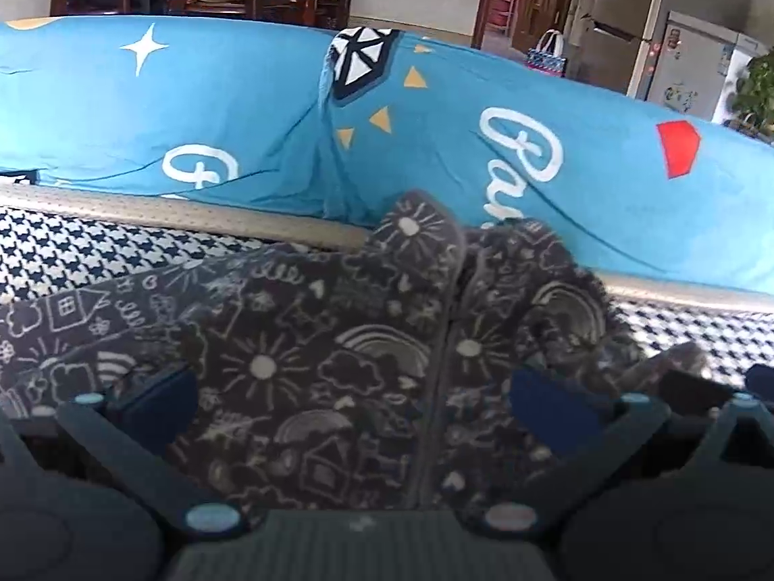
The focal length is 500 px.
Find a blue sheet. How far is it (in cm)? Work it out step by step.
Position in the image: (254, 115)
Endpoints: (342, 220), (371, 29)
Size in the image = sqrt((371 - 342)**2 + (220 - 29)**2) = 193 px
Physical size ~ 17.9 cm
Depth = focal length * physical size / size in the image = 500 * 17.9 / 193 = 46.4 cm
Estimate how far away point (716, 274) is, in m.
0.46
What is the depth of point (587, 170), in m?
0.44
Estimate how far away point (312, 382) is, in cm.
30.2
